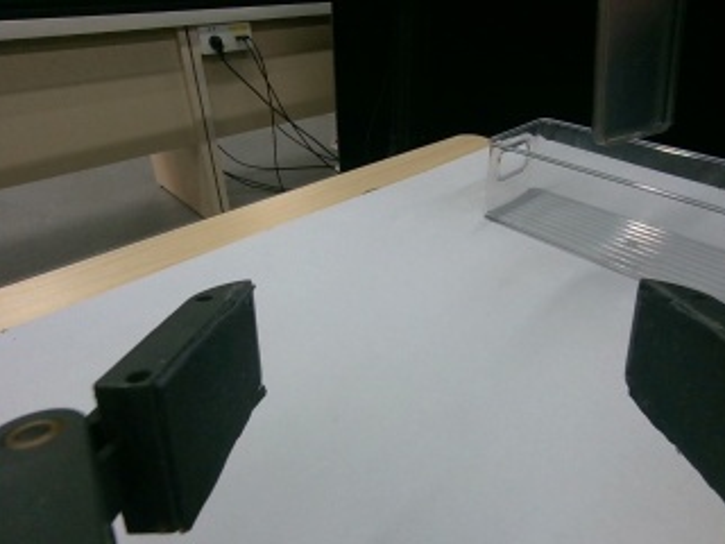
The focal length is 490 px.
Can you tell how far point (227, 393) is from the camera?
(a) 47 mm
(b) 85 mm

(b)

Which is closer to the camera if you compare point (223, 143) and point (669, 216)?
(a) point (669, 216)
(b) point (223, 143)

(a)

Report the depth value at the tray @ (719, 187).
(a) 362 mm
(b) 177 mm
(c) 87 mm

(a)

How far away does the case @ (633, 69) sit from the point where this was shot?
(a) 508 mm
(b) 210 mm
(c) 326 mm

(c)

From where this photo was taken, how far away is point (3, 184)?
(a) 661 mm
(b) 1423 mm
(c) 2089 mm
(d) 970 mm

(b)

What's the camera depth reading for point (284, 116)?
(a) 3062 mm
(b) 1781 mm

(b)

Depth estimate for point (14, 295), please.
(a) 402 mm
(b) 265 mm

(a)

